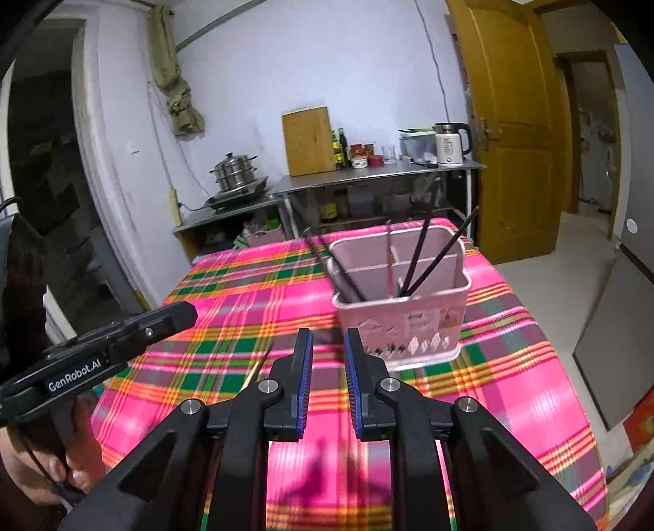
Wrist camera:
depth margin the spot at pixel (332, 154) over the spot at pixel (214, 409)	144 cm.
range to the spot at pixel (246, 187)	130 cm.
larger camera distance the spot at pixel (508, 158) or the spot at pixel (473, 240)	The spot at pixel (473, 240).
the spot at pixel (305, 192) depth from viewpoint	155 cm.
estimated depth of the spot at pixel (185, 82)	125 cm.
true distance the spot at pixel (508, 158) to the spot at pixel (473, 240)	60 cm.
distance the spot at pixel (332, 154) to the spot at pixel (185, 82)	124 cm.
